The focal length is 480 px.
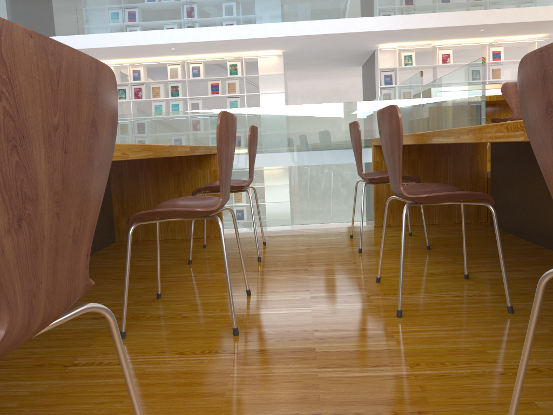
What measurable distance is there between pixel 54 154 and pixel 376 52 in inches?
361

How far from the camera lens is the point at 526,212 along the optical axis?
262 cm

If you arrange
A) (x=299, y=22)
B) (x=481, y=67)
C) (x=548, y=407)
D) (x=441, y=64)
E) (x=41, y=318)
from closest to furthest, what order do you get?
(x=41, y=318) → (x=548, y=407) → (x=481, y=67) → (x=299, y=22) → (x=441, y=64)

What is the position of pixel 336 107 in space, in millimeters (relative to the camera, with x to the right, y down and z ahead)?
(987, -1633, 7849)

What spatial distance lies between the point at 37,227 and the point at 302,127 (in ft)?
9.35

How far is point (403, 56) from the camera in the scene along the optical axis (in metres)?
8.83

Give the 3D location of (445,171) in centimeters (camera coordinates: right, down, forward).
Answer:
(114, -25, 323)

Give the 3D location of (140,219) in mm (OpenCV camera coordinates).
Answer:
(-466, 42, 1645)

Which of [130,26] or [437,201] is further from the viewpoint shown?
[130,26]

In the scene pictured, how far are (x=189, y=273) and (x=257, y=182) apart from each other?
1151 mm

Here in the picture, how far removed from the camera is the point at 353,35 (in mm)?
7846

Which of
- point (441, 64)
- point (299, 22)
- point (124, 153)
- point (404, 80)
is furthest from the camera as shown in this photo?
point (404, 80)

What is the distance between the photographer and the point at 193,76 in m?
8.93

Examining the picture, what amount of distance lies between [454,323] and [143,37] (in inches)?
294

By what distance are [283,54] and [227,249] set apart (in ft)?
23.3

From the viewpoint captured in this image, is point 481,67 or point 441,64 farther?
point 441,64

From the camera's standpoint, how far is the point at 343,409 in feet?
3.42

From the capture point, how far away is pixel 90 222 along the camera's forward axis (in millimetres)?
632

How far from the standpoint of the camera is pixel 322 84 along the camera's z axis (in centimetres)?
1292

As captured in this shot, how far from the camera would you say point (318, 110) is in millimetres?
7872

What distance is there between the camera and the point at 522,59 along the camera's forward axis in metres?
0.74

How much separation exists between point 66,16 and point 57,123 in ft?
28.1
